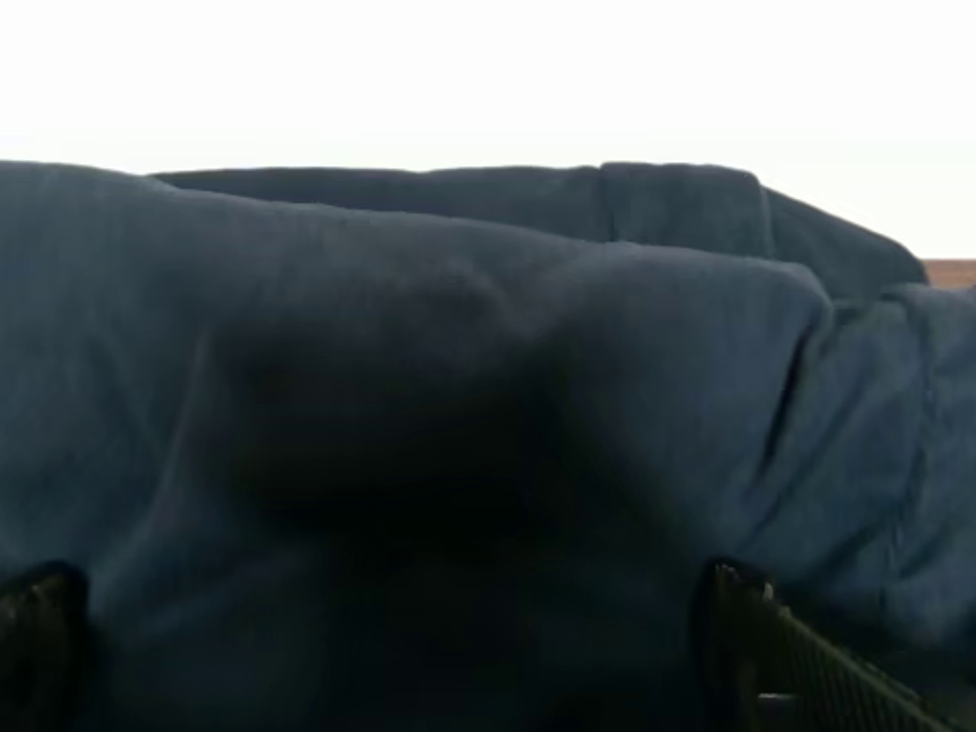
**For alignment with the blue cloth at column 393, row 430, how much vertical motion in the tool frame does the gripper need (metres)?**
The TCP, moving up or down in the tool frame to center on the blue cloth at column 393, row 430, needs to go 0.020 meters up.

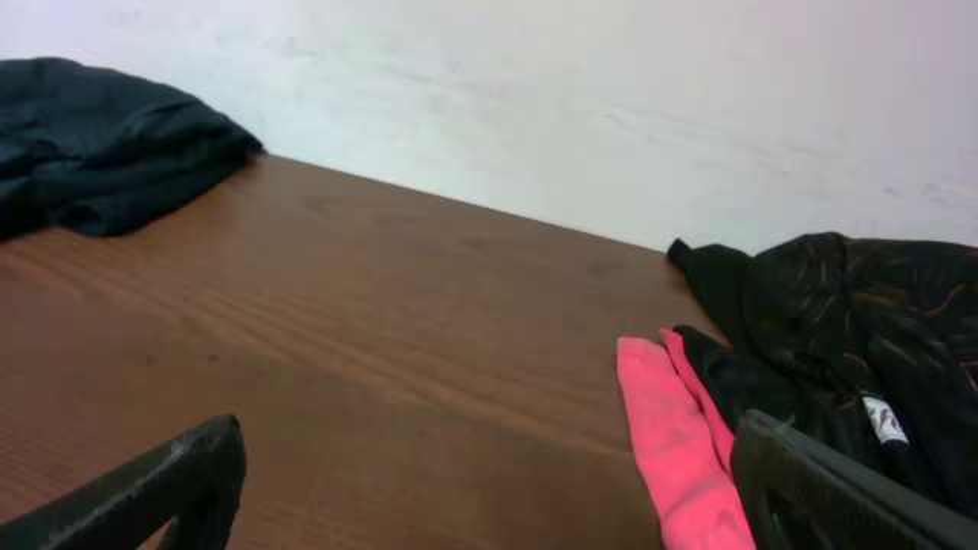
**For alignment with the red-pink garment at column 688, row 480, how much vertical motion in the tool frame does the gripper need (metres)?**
The TCP, moving up or down in the tool frame to center on the red-pink garment at column 688, row 480, needs to go 0.169 meters down.

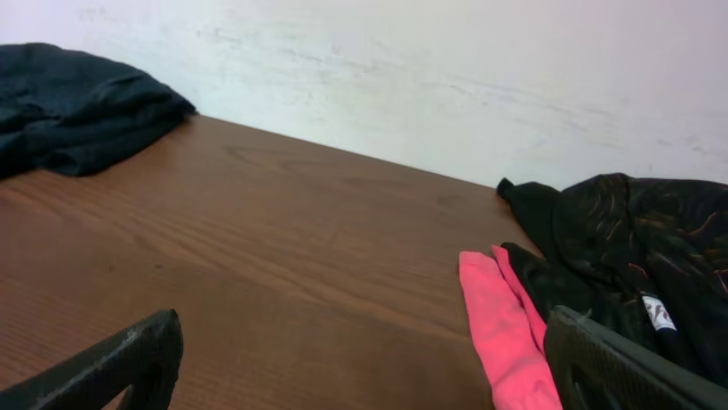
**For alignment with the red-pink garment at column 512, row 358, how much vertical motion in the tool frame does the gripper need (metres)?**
The TCP, moving up or down in the tool frame to center on the red-pink garment at column 512, row 358, needs to go 0.169 meters down.

